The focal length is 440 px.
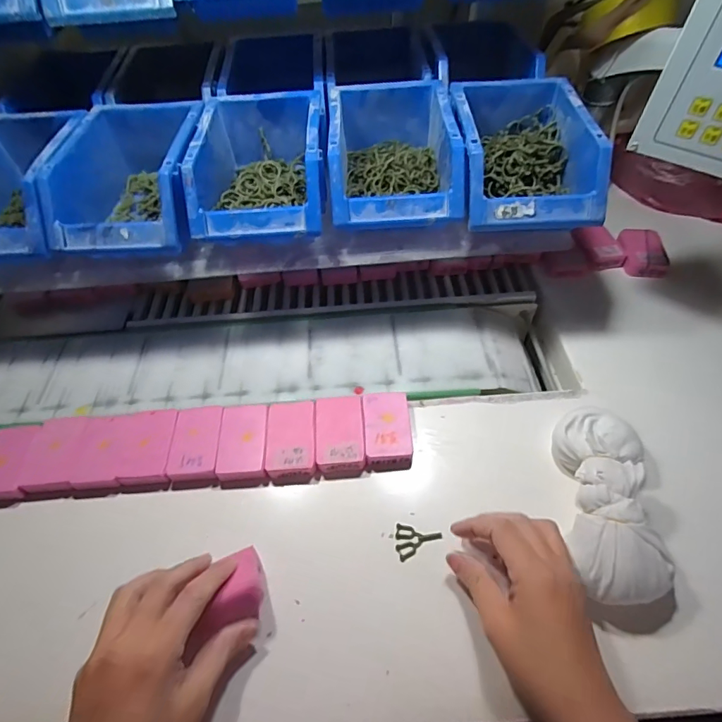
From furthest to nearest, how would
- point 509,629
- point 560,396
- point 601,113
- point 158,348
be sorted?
point 601,113
point 158,348
point 560,396
point 509,629

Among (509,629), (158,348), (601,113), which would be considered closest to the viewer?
(509,629)

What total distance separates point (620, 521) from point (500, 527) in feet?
0.30

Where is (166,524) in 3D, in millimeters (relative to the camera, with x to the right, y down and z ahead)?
(-174, 146, 395)

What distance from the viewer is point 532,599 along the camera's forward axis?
11.07 inches

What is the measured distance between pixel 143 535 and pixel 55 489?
0.10 meters

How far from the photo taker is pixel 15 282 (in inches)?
17.31

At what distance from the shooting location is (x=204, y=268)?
435mm

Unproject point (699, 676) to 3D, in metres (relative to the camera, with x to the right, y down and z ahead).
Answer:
(0.238, 0.222, 0.311)

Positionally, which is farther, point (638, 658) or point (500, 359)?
point (500, 359)

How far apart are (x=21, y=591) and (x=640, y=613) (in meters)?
0.50

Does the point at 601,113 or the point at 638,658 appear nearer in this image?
the point at 638,658

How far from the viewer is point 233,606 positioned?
314mm

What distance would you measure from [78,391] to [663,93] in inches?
24.15

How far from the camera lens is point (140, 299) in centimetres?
55.6

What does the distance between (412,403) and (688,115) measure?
0.34 m

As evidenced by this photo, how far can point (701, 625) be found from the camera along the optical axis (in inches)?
12.93

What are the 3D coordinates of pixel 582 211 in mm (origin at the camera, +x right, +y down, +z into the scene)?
(200, -135, 400)

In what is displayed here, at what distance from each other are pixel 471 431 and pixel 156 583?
293 millimetres

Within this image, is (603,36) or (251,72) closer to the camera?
(603,36)

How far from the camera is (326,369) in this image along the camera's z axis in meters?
0.47

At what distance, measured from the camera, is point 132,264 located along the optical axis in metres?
0.44

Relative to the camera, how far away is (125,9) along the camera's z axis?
417 mm
